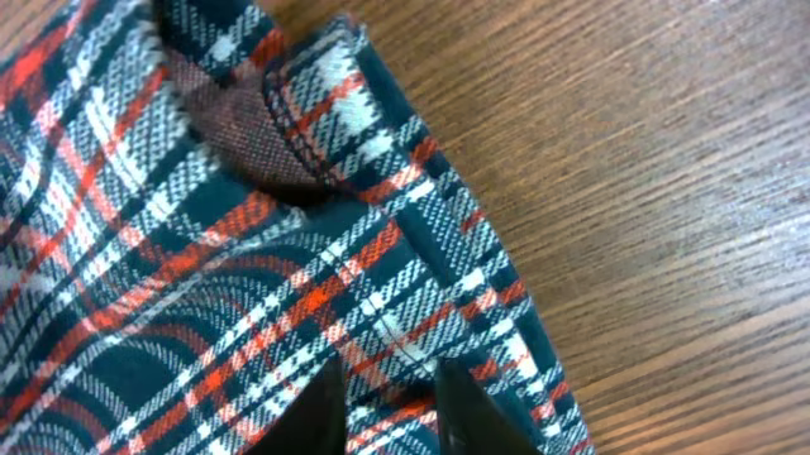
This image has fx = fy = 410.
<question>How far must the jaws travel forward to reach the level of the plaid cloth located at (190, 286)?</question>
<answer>18 mm.</answer>
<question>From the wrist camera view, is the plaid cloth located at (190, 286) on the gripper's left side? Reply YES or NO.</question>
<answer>YES.</answer>
